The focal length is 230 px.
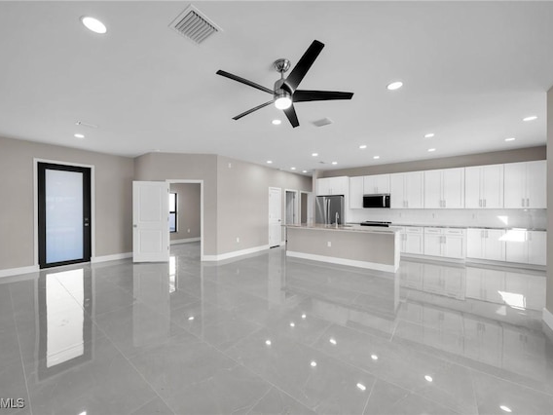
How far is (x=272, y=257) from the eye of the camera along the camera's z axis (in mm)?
6249

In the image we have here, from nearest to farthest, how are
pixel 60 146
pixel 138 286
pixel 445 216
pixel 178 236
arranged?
pixel 138 286 → pixel 60 146 → pixel 445 216 → pixel 178 236

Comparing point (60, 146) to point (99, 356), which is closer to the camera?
point (99, 356)

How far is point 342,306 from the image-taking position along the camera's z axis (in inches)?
125

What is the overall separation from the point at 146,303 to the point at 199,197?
644cm

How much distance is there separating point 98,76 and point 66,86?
53 cm

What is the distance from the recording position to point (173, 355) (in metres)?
2.08

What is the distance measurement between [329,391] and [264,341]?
0.79 m

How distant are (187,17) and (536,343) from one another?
167 inches

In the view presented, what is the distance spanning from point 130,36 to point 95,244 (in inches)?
214

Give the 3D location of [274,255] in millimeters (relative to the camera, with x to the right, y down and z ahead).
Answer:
(-84, 1341, 6513)

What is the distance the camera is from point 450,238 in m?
5.86

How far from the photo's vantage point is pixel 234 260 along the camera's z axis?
583cm

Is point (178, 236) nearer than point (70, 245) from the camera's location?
No

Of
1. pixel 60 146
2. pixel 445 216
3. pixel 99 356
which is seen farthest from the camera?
pixel 445 216

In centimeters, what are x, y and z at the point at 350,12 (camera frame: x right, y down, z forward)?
(51, -137, 166)

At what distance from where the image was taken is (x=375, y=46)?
2006 mm

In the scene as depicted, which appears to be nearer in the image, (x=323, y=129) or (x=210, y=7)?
(x=210, y=7)

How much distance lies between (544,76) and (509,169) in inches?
154

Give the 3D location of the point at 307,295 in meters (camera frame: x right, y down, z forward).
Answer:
(0.45, 1.33, 3.55)

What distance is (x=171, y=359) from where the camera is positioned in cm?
202

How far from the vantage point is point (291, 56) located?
2098mm

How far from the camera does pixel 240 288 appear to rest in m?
3.81
